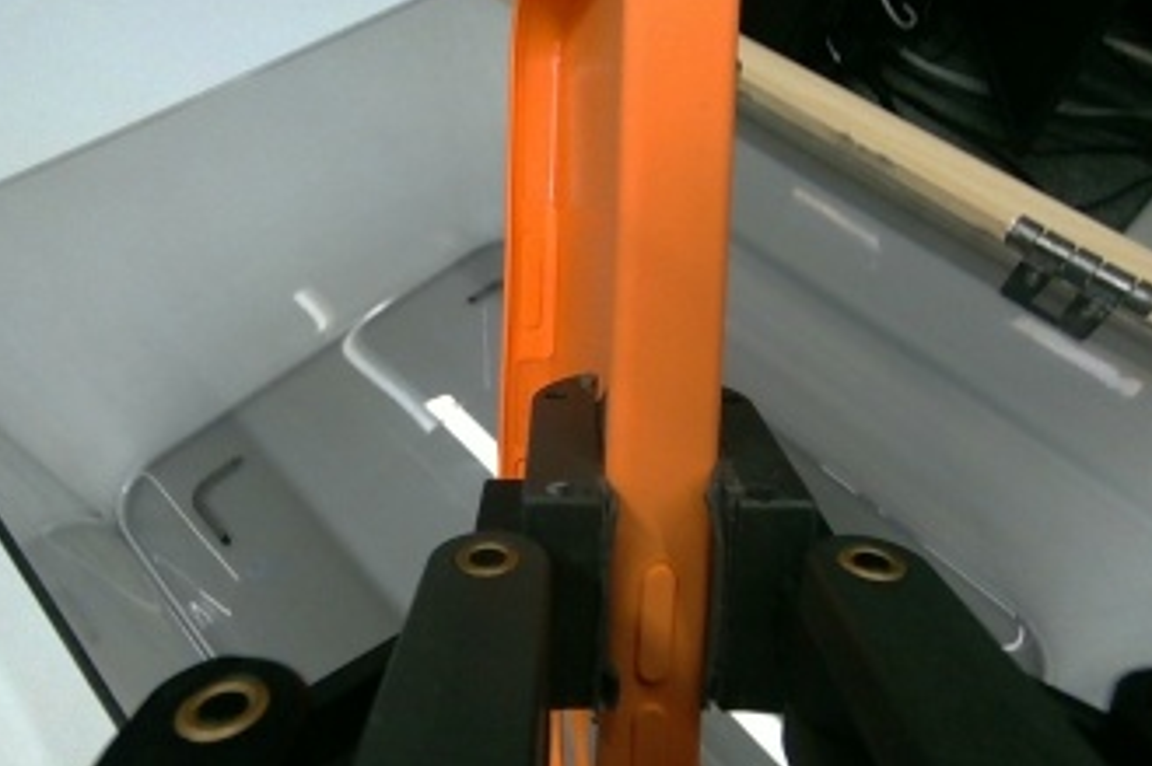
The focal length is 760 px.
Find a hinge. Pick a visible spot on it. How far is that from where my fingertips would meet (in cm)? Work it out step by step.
Where the fingertips would meet: at (620, 425), depth ≈ 11.2 cm
Hinge: at (1062, 274), depth ≈ 15.2 cm
Forward = object depth − fingertip depth = 15.2 − 11.2 = 4.0 cm
Right of the fingertips ≈ 9.2 cm
Down from the fingertips ≈ -2.8 cm
Straight-line distance = √(forward² + right² + down²) = √(4.0² + 9.2² + (-2.8)²) = 10.4 cm
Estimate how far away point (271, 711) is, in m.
0.06
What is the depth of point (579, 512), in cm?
7.4
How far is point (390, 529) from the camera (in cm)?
21.9
